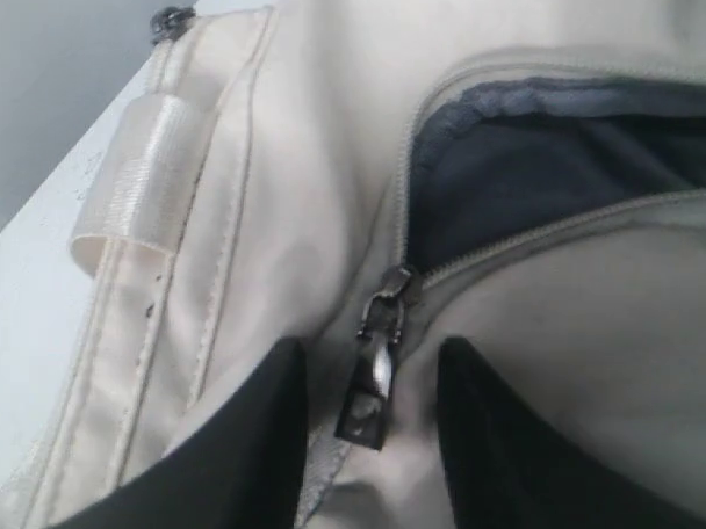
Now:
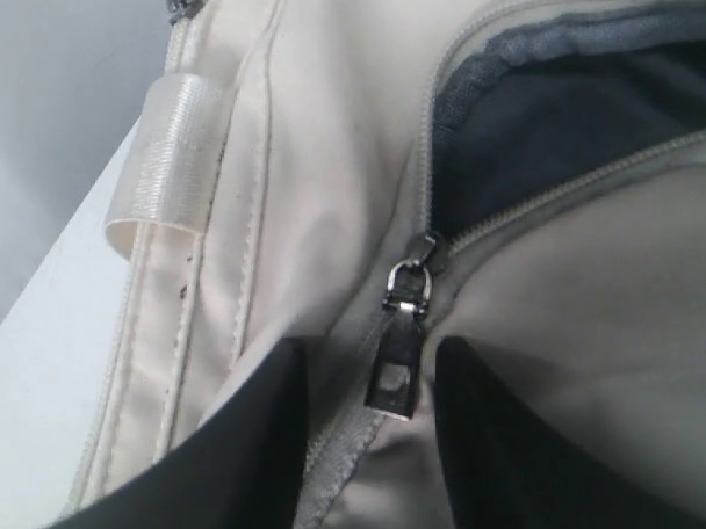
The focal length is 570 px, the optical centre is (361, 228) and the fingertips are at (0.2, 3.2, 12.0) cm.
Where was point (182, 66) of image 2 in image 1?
[163, 87]
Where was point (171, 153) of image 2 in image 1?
[147, 172]
